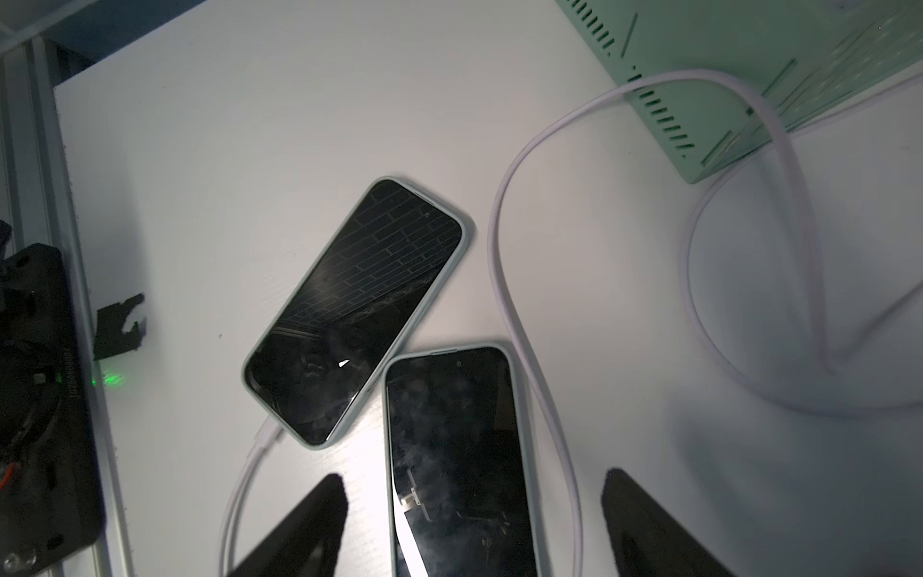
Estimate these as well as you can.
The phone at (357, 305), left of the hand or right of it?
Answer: I'd say left.
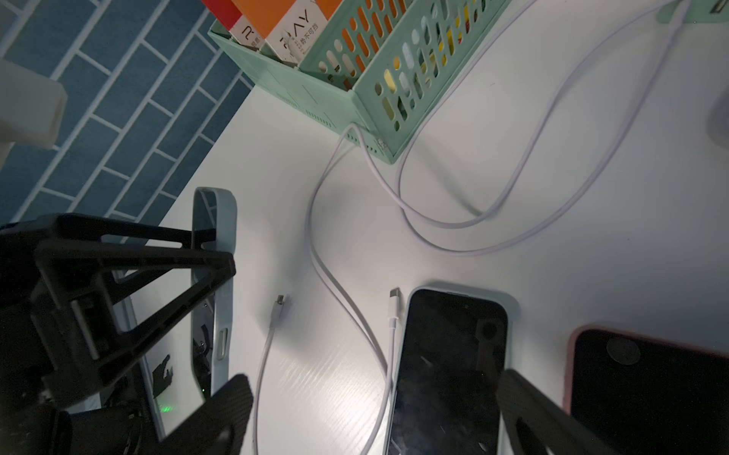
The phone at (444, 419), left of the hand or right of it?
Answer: I'd say right.
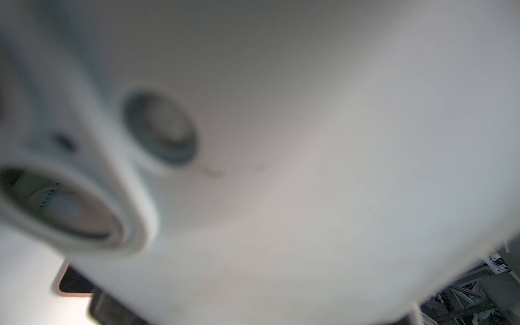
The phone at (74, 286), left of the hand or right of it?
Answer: I'd say left.
